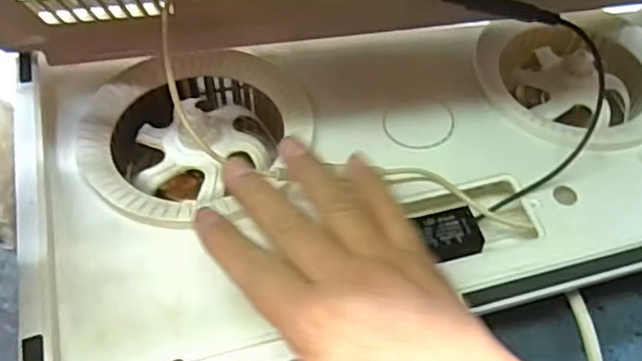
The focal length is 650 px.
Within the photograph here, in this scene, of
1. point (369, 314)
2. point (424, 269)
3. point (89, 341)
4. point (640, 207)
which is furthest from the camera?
point (640, 207)

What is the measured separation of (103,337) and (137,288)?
0.114 feet

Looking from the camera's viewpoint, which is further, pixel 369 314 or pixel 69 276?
pixel 69 276

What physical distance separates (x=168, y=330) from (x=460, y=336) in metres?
0.164

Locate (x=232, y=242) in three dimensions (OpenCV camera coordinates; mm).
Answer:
(-43, 30, 318)

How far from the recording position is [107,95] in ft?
1.530

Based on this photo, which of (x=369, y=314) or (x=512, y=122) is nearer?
(x=369, y=314)

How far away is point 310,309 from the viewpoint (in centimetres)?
29.0

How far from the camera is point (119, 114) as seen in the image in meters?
0.467

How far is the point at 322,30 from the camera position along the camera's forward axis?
49.5cm

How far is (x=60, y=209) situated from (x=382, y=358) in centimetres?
23.9

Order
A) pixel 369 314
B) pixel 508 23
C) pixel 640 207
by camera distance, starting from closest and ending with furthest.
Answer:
pixel 369 314, pixel 640 207, pixel 508 23

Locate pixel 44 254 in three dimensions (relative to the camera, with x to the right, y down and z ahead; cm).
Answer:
(-15.8, 4.3, 38.1)

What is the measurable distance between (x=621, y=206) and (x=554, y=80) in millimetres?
124

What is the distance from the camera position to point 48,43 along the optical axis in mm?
478

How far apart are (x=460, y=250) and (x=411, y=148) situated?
0.083 metres

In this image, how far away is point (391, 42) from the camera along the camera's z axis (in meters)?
0.502

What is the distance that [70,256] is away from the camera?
0.393 meters

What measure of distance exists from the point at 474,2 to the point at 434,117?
0.101 meters

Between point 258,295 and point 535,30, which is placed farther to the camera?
point 535,30

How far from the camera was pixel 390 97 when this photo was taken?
0.468 meters

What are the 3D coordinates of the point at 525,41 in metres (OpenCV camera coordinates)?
(0.168, -0.114, 0.528)

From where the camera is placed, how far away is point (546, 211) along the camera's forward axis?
415 mm
